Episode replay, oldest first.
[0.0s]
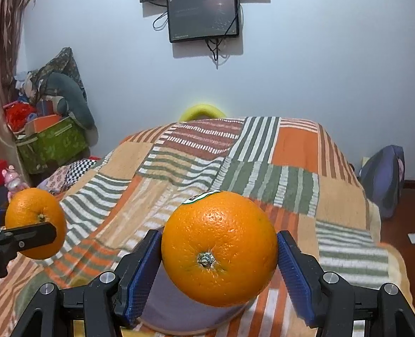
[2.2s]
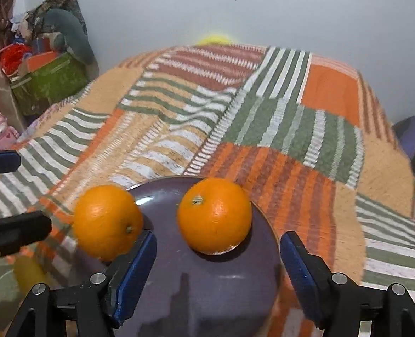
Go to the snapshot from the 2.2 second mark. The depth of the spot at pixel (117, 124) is 336 millimeters.
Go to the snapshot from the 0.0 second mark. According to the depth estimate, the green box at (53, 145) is 1241 millimeters from the camera.
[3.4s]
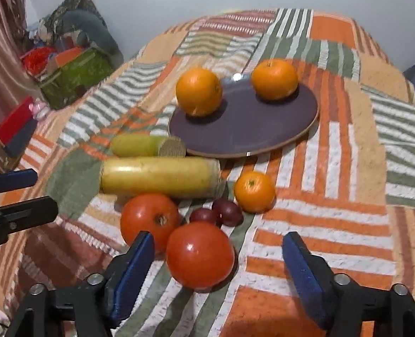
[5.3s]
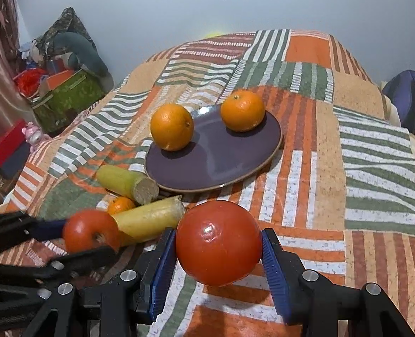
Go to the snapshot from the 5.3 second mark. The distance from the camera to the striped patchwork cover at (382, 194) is 182 millimeters.
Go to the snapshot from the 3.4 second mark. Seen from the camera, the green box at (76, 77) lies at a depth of 1215 millimeters.
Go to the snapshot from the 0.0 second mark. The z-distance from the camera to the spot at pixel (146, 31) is 1140 millimeters.
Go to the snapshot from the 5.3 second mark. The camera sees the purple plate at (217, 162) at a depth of 285 millimeters.
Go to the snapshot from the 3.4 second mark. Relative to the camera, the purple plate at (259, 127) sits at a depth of 255 millimeters.
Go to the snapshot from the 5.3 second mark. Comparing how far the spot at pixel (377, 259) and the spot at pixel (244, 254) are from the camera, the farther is the spot at pixel (377, 259).
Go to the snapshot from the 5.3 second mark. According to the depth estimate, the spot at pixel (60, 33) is 1120 millimeters from the camera.
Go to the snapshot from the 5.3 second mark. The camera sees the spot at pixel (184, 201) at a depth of 250 millimeters.
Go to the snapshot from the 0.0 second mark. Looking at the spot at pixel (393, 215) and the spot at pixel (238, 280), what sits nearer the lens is the spot at pixel (238, 280).
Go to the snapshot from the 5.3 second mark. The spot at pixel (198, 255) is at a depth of 98 millimeters.
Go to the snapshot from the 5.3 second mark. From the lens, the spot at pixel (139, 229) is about 200 millimeters away.
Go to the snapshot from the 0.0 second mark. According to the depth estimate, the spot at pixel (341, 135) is 1194 millimeters from the camera.
